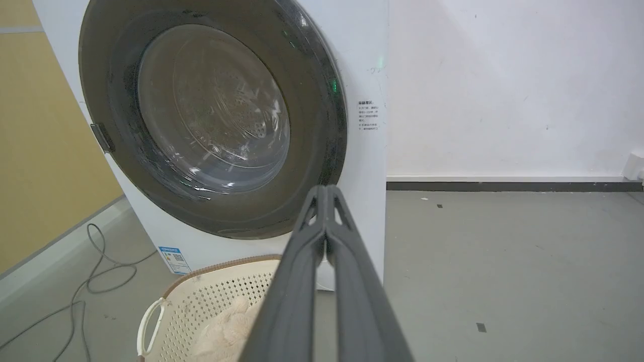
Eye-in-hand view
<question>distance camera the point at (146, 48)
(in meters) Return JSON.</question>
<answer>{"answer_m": 0.398}</answer>
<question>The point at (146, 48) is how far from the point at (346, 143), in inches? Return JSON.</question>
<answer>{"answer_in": 14.5}</answer>
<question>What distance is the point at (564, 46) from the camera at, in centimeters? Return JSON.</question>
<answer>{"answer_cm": 67.4}</answer>
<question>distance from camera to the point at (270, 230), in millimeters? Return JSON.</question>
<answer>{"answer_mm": 499}</answer>
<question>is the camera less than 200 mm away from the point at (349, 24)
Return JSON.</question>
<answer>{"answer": false}</answer>
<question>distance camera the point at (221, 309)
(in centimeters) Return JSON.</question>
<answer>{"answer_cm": 60.3}</answer>
